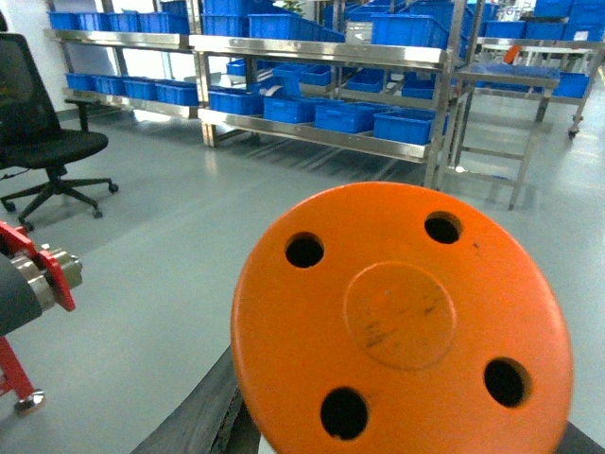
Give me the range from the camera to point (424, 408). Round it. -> approx. 0.07 m
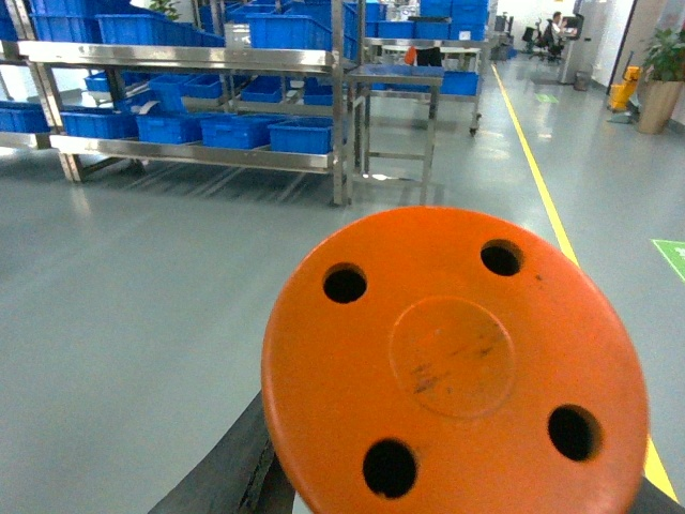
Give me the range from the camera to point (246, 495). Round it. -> approx. 0.08 m
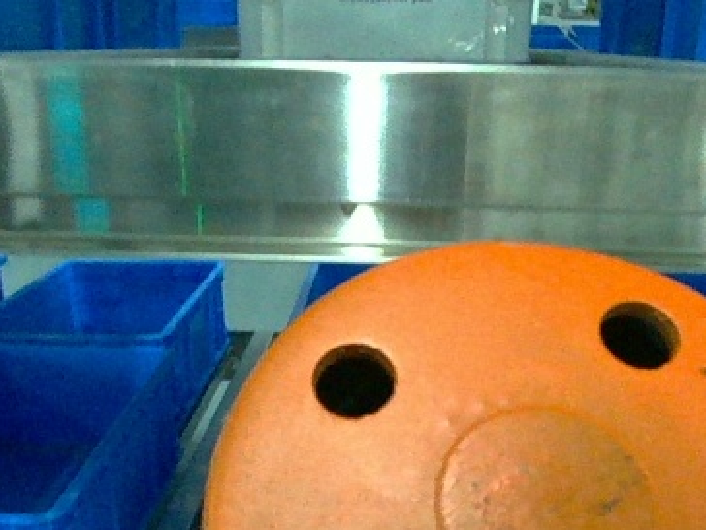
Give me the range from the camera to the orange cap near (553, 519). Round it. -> approx. 0.08 m
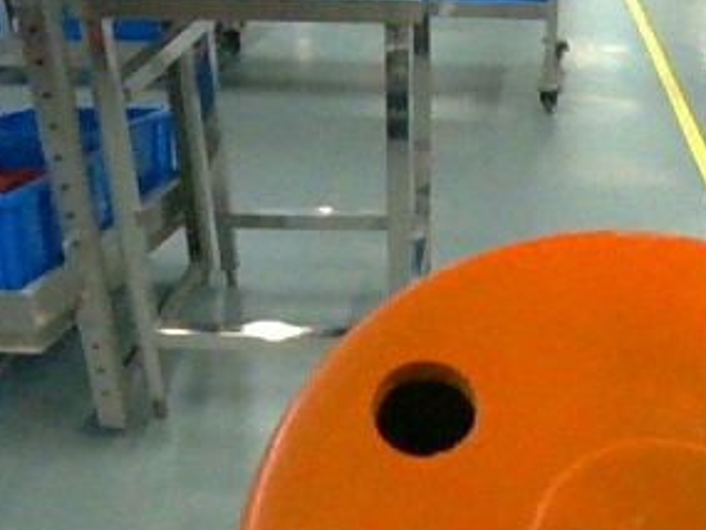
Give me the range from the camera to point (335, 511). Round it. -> approx. 0.08 m
